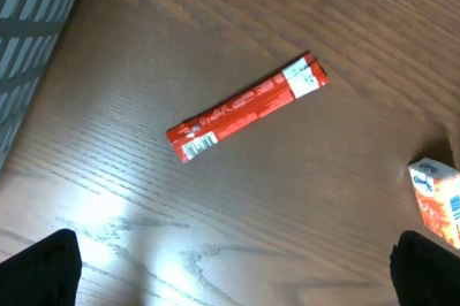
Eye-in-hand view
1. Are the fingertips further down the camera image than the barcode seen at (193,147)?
Yes.
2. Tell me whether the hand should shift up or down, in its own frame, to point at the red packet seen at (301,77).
Shift down.
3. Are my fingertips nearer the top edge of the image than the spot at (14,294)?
Yes.
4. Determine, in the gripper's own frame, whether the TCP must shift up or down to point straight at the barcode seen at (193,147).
It's down.
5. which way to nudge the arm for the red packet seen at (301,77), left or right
The red packet seen at (301,77)? right.
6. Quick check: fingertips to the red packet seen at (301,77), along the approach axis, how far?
The red packet seen at (301,77): 26 centimetres.
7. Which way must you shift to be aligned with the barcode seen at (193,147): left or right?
Should be left.
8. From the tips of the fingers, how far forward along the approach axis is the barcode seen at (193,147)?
That'd be 24 centimetres.
